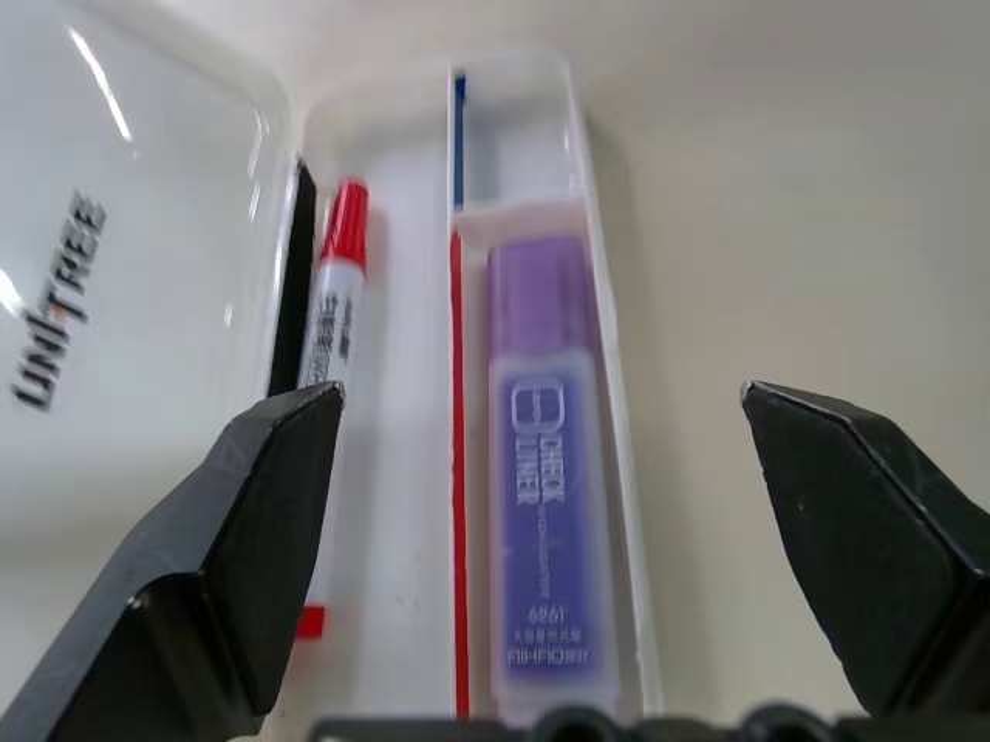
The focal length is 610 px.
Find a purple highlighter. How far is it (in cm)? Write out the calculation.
Location: (551, 555)
Edges: (490, 482), (602, 476)
Span in the image = √((602 − 490)² + (482 − 476)²) = 112 px
Real span ≈ 2.4 cm
Distance = focal length × real span / span in the image = 610 × 2.4 / 112 = 13.1 cm
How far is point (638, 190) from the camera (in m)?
0.178
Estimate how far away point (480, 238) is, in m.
0.171
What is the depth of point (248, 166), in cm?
18.6
